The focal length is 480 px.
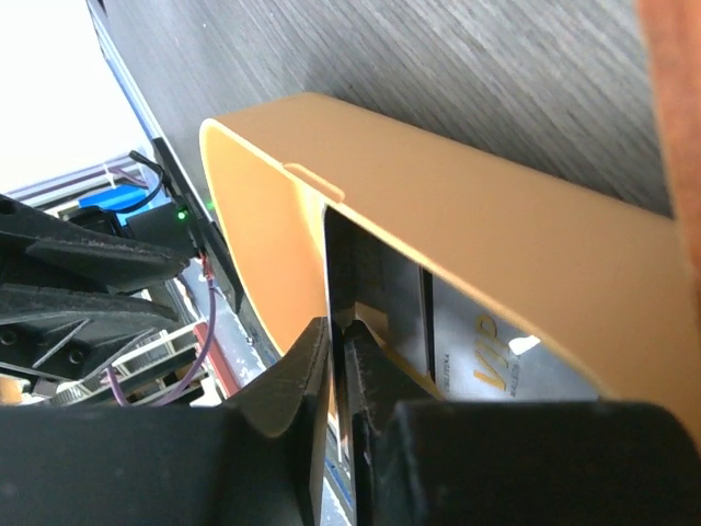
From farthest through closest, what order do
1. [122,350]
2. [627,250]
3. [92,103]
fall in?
[92,103]
[122,350]
[627,250]

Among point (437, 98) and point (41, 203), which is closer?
point (437, 98)

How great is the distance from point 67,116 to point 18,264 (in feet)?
1.804

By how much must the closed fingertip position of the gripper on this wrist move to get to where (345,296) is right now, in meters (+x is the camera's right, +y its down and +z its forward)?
(0.003, -0.010, -0.013)

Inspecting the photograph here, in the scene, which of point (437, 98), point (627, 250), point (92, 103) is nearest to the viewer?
point (627, 250)

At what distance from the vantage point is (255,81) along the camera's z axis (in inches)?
8.60

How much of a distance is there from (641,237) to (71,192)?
81.0 cm

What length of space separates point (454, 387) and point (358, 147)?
0.278ft

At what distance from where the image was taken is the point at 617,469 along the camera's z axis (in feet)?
0.101

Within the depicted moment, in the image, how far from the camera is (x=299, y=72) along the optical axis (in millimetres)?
178

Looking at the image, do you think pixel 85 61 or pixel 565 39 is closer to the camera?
pixel 565 39

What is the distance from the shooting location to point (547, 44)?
0.089 m

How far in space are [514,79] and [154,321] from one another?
0.163 metres

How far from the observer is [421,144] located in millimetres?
114

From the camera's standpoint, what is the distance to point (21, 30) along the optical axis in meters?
0.536

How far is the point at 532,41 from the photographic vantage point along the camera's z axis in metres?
0.092

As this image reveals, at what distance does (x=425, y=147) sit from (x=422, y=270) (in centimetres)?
3.8

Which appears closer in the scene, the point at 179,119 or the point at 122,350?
the point at 122,350

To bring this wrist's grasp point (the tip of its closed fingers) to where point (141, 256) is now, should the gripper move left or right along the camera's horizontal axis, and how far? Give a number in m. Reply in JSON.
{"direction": "left", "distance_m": 0.084}

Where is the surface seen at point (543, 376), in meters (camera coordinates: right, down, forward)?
(0.047, 0.028, 0.115)

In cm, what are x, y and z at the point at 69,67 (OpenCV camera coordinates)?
(-36.3, -25.3, 60.5)

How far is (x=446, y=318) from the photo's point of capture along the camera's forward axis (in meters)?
0.142

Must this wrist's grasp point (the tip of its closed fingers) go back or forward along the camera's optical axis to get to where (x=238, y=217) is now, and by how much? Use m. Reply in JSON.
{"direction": "forward", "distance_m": 0.046}

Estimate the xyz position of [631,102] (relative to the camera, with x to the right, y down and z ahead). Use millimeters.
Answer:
(48, -27, 81)

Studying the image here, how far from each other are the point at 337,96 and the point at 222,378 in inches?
29.78

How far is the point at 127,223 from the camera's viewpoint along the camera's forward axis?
0.455 meters

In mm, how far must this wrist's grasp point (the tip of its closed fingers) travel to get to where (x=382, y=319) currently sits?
18
